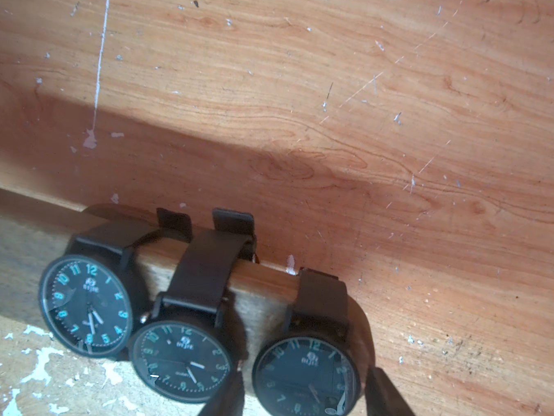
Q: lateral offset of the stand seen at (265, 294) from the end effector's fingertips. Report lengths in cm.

left 1.6 centimeters

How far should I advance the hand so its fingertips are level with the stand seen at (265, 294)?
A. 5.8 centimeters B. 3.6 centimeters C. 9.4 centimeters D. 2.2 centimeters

D.

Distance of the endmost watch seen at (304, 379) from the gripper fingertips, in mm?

5 millimeters

